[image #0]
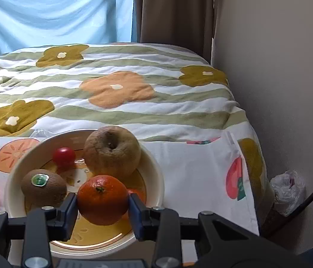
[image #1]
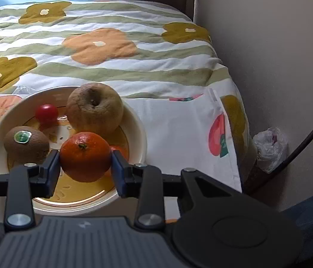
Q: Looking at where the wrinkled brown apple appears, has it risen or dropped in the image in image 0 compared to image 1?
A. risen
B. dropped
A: B. dropped
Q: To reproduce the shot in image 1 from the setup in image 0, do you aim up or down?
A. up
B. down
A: B. down
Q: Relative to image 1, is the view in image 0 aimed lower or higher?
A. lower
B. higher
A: B. higher
